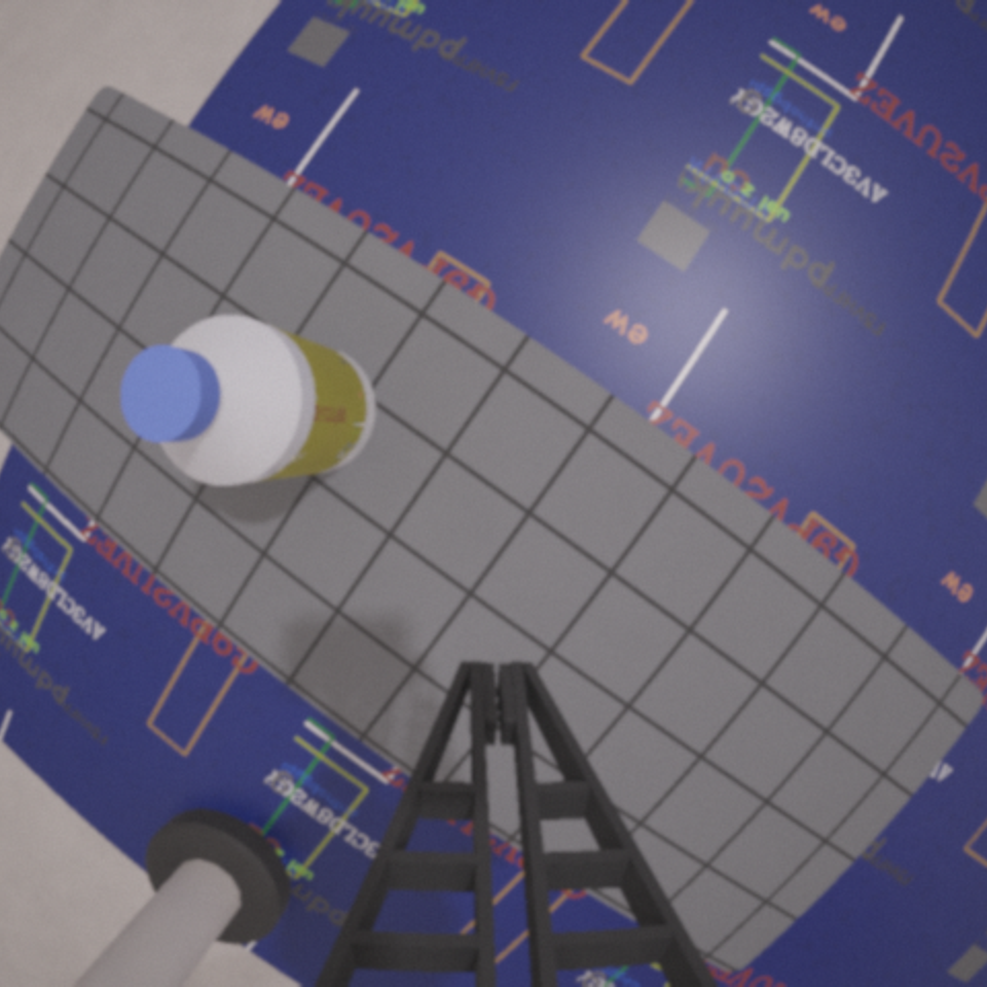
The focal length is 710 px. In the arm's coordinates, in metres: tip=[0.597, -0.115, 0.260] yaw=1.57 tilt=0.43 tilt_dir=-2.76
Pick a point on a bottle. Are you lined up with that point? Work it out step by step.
Bottle: pixel (249, 401)
Where the gripper would land: (540, 527)
Error right in the picture ≈ -0.092 m
Error up in the picture ≈ 0.050 m
Picture right, in the arm's axes = (cos(yaw), sin(yaw)) = (cos(1.57), sin(1.57)) = (0.001, 1.000)
Picture up, in the arm's axes = (-sin(yaw), cos(yaw)) = (-1.000, 0.001)
Move = error right * picture right + error up * picture up = -0.092 * (0.001, 1.000) + 0.050 * (-1.000, 0.001) = (-0.050, -0.092) m
Target = tip + move = (0.597, -0.115) + (-0.050, -0.092) = (0.547, -0.207) m
Length of the move = sqrt((-0.050)^2 + (-0.092)^2) = 0.105 m
Lined up (within 0.02 m)? 0.105 >= 0.02, so no
